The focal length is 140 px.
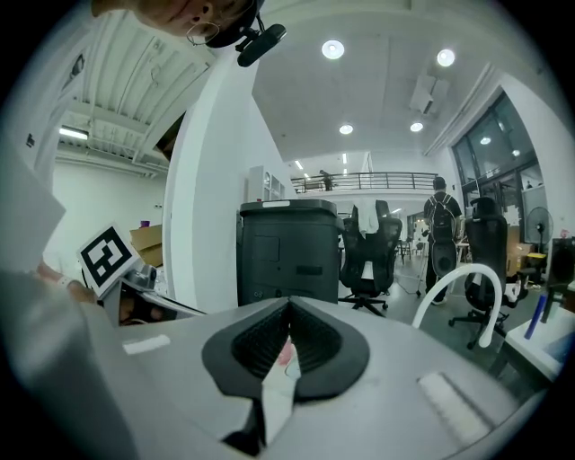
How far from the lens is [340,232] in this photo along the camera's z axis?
0.676 meters

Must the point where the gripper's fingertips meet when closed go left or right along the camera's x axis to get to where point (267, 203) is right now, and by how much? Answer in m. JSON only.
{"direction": "left", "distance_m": 0.085}

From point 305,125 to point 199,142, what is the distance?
585.0 centimetres

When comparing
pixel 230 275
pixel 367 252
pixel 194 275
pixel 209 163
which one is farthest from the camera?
pixel 367 252

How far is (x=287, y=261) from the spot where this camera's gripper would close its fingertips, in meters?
0.527

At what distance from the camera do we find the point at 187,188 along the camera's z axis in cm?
46.1

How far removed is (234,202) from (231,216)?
0.254ft

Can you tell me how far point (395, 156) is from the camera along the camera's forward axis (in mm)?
4671

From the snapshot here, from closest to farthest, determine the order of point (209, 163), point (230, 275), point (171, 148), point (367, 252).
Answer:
point (209, 163)
point (230, 275)
point (367, 252)
point (171, 148)

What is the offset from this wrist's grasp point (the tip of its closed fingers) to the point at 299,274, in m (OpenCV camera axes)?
(0.061, 0.155, 0.502)

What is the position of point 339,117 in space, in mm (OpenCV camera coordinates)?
(1928, -4227, 4088)

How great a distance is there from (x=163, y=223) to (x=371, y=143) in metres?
7.278

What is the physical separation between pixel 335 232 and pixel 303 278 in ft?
0.869

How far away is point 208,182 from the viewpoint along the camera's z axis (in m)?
0.495

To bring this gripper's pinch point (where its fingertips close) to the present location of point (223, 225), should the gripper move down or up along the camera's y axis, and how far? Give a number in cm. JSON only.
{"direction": "up", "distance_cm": 6.9}

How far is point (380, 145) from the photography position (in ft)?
15.798

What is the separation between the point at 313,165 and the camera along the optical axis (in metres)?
6.234

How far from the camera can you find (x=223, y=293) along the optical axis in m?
0.565

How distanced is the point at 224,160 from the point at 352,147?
22.387 feet

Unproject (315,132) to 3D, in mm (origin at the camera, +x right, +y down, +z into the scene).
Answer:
(1179, -4099, 4984)

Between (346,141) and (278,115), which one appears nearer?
(278,115)

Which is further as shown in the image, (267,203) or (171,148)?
(171,148)

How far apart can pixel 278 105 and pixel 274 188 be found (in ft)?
13.327

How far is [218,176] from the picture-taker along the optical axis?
1.764ft

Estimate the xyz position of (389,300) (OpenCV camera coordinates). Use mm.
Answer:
(1342, 940, 1433)

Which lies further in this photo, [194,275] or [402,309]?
[402,309]

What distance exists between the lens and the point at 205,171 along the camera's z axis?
472 mm
